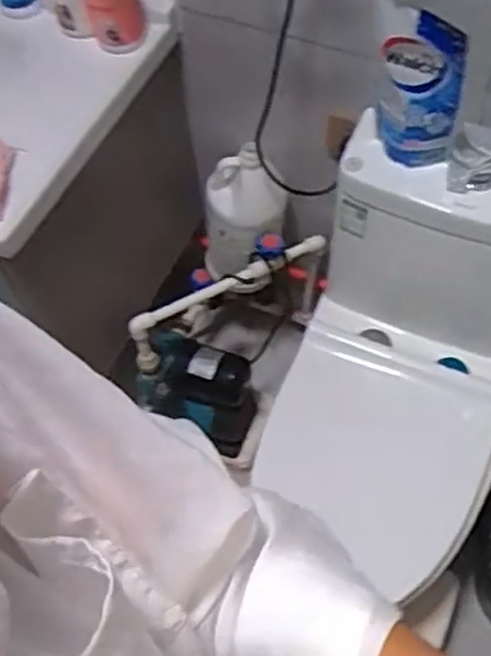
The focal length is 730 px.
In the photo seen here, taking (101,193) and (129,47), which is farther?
(101,193)

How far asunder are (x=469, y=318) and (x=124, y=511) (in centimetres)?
97.9

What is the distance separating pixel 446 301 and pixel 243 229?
1.299ft

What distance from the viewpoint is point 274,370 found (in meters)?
1.732

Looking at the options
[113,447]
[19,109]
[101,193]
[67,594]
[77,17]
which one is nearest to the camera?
[67,594]

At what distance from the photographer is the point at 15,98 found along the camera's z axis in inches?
48.34

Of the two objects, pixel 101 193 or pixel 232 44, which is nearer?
pixel 232 44

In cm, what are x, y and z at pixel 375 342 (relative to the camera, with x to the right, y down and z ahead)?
(23.1, 2.6, 128.6)

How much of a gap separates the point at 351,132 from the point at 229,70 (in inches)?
11.15

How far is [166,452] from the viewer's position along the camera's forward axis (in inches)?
12.70

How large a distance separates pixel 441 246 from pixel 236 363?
49.6 centimetres

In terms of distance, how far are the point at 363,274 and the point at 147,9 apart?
1.755ft

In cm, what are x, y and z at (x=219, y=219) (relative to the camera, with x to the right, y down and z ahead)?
(-4.6, -19.7, 134.8)

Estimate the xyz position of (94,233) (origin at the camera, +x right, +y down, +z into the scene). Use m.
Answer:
(-0.314, -0.197, 1.571)

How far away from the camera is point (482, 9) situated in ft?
3.162

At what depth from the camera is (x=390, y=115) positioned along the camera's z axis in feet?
3.374

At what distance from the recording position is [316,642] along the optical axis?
0.314 meters

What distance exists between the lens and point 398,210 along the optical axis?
3.551ft

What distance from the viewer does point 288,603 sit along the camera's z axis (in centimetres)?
32.9

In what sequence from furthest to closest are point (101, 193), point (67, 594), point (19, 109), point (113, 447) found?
point (101, 193), point (19, 109), point (113, 447), point (67, 594)

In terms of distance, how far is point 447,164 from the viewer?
1.048 m

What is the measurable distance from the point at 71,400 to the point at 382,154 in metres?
0.884

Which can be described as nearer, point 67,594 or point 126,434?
point 67,594
